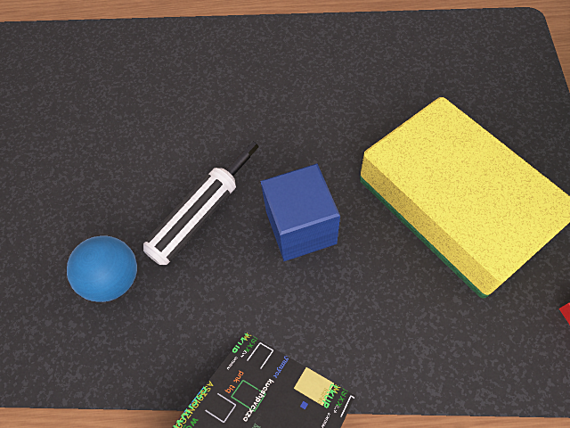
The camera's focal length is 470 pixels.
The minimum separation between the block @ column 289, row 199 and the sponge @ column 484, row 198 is 1.3 inches.
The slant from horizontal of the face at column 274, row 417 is 27 degrees.
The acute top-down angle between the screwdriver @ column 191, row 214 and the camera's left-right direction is 53 degrees.
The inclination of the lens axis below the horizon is 63 degrees.
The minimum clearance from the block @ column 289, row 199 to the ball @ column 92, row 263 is 3.4 inches.
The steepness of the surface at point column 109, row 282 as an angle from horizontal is 56 degrees.
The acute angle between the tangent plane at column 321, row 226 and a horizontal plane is 89 degrees.
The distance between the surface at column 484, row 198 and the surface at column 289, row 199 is 4.6 inches.
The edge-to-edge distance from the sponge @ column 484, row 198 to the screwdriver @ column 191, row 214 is 2.9 inches.
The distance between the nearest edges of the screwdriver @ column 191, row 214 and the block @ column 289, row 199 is 1.0 inches.
